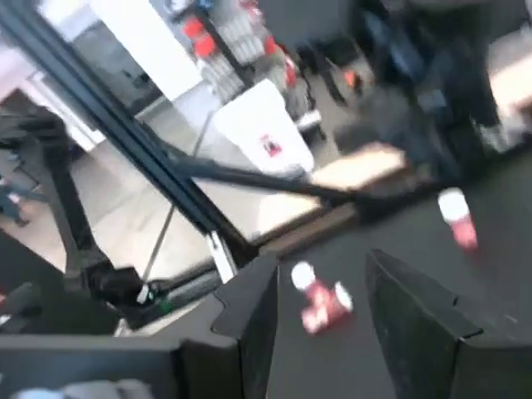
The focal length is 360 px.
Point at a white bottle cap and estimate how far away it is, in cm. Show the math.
Pixel: (451, 200)
Edge pixels: (448, 190), (457, 219)
Size in pixels = sqrt((457 - 448)**2 + (219 - 190)**2) = 30 px
Real size ~ 3.4 cm
Depth = focal length * real size / size in pixels = 360 * 3.4 / 30 = 40.8 cm
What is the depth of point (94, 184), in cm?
495.6
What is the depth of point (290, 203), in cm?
63.5
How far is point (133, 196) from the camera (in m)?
3.98
